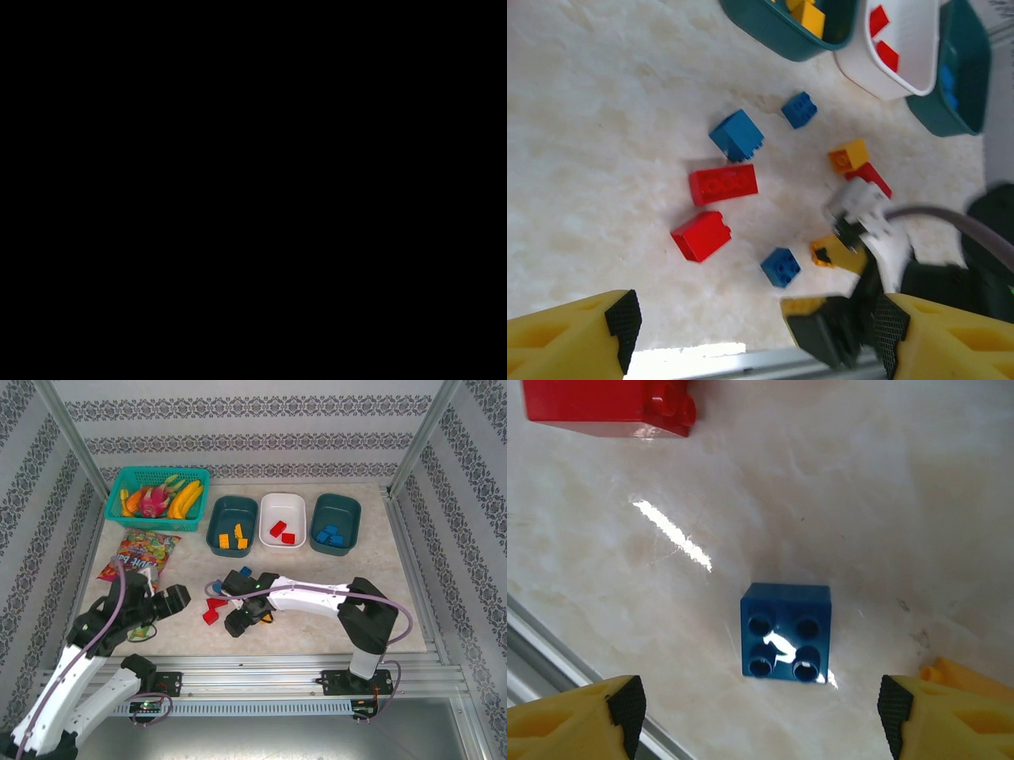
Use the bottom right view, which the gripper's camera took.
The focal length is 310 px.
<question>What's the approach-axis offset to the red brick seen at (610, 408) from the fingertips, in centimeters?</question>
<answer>Roughly 3.0 centimeters ahead of the tips.</answer>
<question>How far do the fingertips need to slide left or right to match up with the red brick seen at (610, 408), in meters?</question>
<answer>Roughly 0.043 meters to the left for the red brick seen at (610, 408).</answer>
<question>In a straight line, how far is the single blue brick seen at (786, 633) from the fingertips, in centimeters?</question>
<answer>2.2 centimeters in a straight line.</answer>
